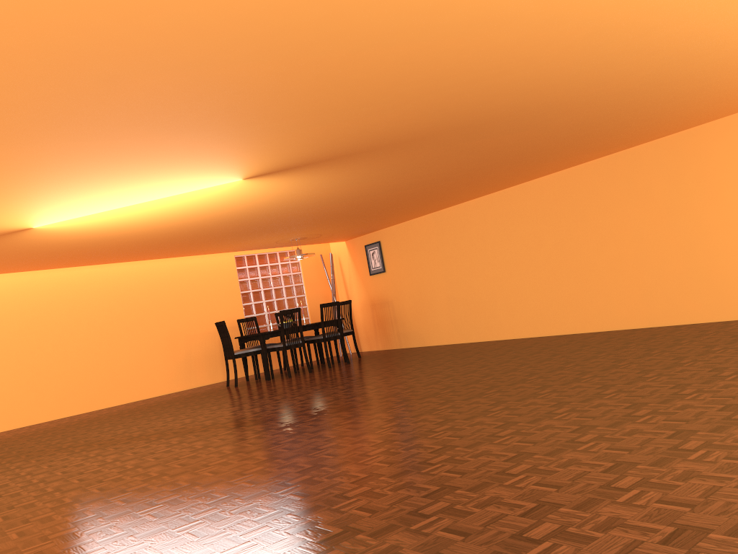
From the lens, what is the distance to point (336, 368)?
7.72 m

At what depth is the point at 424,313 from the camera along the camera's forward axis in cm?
860

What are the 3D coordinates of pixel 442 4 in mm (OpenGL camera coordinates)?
(270, 1005, -2361)

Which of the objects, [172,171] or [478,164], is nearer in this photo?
[172,171]

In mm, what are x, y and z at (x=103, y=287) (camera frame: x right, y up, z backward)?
(-3330, -131, -8015)

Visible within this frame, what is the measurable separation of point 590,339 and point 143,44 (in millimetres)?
4925

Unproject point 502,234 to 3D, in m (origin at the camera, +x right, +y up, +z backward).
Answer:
(1.55, 0.49, -7.40)

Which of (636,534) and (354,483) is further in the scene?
(354,483)

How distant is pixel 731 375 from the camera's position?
325cm

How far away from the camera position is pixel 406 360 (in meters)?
7.17

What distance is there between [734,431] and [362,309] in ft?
24.7

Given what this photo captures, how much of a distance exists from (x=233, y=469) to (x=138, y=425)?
9.03 ft

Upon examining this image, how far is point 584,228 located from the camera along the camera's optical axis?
6.56 meters

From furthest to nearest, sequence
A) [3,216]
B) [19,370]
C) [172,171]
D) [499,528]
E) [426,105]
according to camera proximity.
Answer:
[19,370] > [3,216] > [172,171] > [426,105] > [499,528]

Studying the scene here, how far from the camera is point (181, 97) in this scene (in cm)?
282

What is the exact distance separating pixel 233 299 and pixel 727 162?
20.6 ft

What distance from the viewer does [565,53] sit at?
3117 mm

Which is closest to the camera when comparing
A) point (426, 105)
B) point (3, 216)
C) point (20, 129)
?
point (20, 129)

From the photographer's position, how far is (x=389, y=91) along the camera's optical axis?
3.23 m

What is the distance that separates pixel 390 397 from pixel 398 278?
4.45 m

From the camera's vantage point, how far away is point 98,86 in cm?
255

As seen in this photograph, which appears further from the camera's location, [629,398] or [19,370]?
[19,370]

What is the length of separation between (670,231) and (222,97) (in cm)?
454
